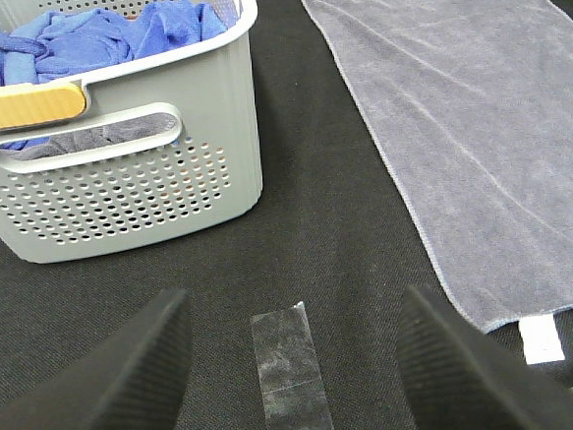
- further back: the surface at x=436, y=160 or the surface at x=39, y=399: the surface at x=436, y=160
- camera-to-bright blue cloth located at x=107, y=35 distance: 52.9 cm
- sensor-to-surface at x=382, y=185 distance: 47.0 cm
